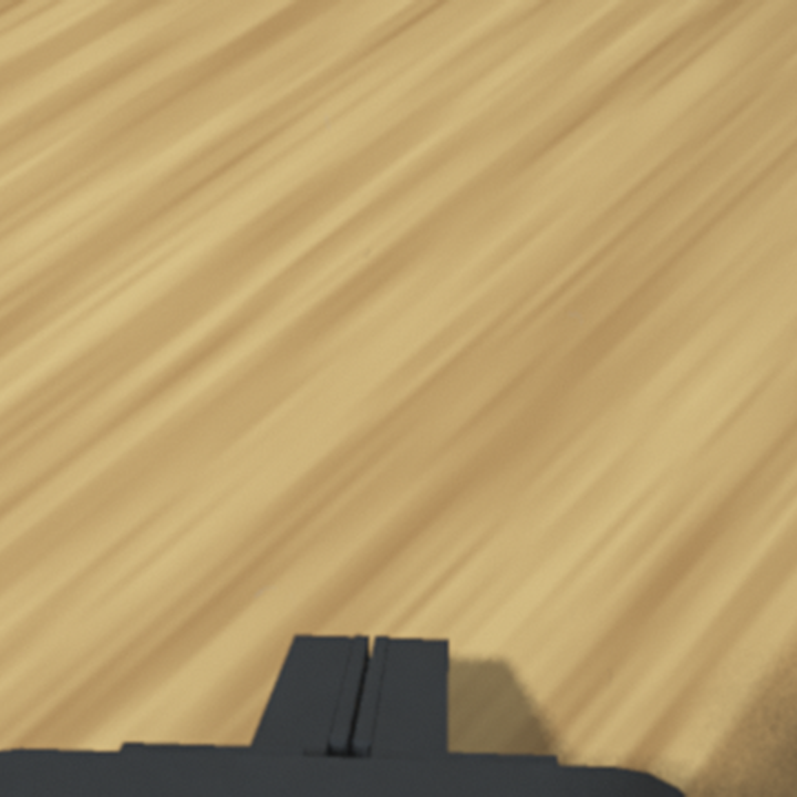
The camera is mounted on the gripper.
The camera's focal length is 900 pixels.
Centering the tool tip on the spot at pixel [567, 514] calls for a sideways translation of 1.3 inches to the right.
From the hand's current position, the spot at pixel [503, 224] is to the right.
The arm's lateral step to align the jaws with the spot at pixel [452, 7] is 0.5 inches to the right.
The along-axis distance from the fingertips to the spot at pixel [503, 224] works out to 2.9 inches.
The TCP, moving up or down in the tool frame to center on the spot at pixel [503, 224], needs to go 2.7 inches up.
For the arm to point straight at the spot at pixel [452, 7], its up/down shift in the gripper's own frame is 4.8 inches up.
